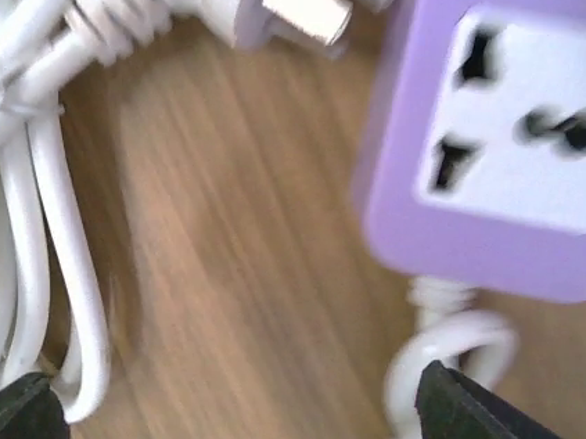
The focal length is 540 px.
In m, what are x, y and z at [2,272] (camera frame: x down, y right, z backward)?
(0.013, -0.071, -0.125)

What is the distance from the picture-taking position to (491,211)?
0.101m

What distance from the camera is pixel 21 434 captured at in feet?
0.249

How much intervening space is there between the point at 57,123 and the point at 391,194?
7.5 cm

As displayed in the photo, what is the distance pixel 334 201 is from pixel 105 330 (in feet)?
0.211

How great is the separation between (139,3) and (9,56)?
0.030 m

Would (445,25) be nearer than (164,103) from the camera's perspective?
Yes

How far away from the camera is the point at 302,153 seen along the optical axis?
130mm

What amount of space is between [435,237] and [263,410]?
74 millimetres

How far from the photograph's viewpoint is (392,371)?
0.133 metres

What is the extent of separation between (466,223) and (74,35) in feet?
0.283

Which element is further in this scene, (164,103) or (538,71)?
(164,103)

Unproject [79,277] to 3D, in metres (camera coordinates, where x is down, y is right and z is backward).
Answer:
(0.014, -0.051, -0.124)

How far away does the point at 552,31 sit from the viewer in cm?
9.3

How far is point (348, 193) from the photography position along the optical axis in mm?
131

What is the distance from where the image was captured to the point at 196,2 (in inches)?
4.02

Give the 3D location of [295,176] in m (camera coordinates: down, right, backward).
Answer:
(-0.010, 0.000, -0.131)

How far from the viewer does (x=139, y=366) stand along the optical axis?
14.5 cm

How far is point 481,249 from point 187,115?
2.80 inches

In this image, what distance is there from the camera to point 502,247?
102 mm
